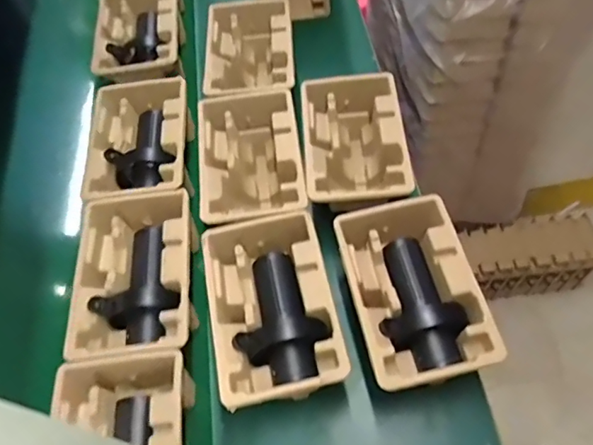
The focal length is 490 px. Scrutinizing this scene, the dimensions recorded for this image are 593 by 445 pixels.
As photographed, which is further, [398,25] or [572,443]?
[572,443]

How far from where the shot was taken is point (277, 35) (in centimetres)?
81.7

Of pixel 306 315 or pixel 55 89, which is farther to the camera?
pixel 55 89

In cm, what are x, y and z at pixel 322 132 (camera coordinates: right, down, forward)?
(4.0, -13.6, 74.5)

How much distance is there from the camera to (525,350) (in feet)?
4.539

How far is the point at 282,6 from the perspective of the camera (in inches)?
34.04

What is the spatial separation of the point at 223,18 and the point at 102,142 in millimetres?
311

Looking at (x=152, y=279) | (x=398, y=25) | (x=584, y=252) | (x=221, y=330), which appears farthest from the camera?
(x=584, y=252)

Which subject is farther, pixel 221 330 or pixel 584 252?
pixel 584 252

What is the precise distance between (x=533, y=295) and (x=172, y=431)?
1.211m

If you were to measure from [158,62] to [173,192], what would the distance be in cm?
26.8

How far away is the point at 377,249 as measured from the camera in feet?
2.026

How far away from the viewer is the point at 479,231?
1.262m

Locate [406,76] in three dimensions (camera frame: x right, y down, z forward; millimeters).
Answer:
(236, -312, 1044)

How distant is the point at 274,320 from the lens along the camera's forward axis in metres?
0.609

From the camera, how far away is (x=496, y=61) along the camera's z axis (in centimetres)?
90.2

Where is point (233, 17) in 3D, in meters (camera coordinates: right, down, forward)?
(-0.108, -0.352, 0.851)

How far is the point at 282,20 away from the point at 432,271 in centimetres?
49.3

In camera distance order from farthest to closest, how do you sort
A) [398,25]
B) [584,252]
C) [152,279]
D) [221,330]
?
[584,252] → [398,25] → [152,279] → [221,330]

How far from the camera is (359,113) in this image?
30.97 inches

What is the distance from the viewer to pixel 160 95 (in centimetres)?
80.8

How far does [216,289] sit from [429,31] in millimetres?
627

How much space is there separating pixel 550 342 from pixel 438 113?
2.734ft
